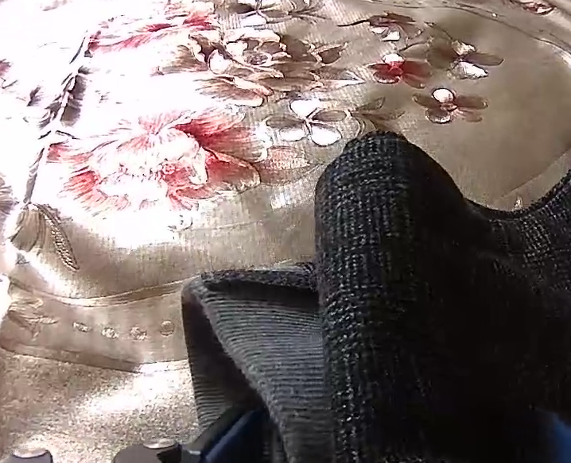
### Work out whether the spot at (81,122) or the spot at (423,352) is the more distant one. Answer in a sentence.
In terms of distance to the camera, between the spot at (81,122) and the spot at (423,352) the larger belongs to the spot at (81,122).

### Work out whether the spot at (21,326) or the spot at (394,148) is the more distant one. Answer in a sentence.
In terms of distance to the camera, between the spot at (21,326) and the spot at (394,148) the larger belongs to the spot at (21,326).

### Work out whether the spot at (524,396) or the spot at (260,260) is the more distant one. Answer in a sentence.
In terms of distance to the camera, between the spot at (524,396) and the spot at (260,260) the larger belongs to the spot at (260,260).

### Report the point-to-point distance between the spot at (524,396) and the spot at (423,352). (in cm) Answer in a sentence.
The actual distance between the spot at (524,396) and the spot at (423,352) is close to 3.6 centimeters.

### how far is the spot at (410,174) from the spot at (81,122) in real life
(in cm) Answer in a sentence.
distance from the spot at (81,122) to the spot at (410,174) is roughly 20.9 centimeters

### Find the depth of the spot at (410,174). (in cm) Answer in a sentence.
The spot at (410,174) sits 14.9 centimeters from the camera.

### How far is the spot at (394,148) located from the spot at (260,260), in cm? Answer in a sentence.
Going straight from the spot at (394,148) to the spot at (260,260) covers 8.2 centimeters.

